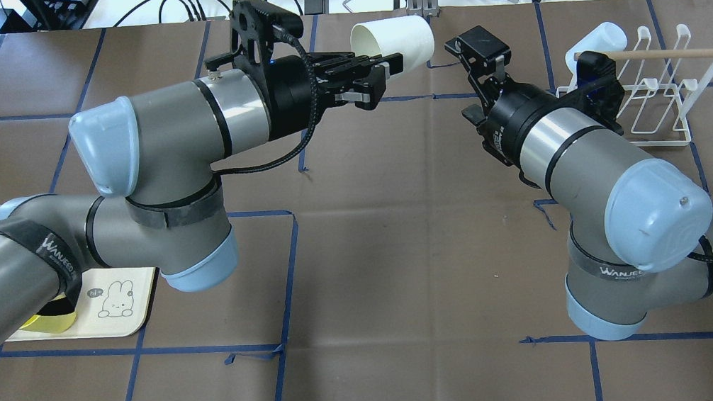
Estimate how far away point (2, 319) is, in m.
0.39
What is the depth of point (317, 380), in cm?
77.2
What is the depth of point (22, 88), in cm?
105.3
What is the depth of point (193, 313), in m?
0.83
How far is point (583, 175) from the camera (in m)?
0.39
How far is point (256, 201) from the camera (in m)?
0.91
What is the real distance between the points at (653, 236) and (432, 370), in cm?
50.0
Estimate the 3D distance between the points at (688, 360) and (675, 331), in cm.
4.5
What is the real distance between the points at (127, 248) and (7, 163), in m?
0.77
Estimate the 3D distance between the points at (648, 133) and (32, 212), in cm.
91.9
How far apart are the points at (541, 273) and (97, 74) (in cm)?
99.7
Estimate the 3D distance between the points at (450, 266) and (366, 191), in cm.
20.9
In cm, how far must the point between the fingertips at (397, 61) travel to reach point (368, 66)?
5.6
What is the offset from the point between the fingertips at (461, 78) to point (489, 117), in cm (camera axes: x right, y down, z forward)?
1.9, 6.8, -10.4
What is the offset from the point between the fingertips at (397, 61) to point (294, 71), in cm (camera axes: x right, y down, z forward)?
-9.4, 4.4, -10.9
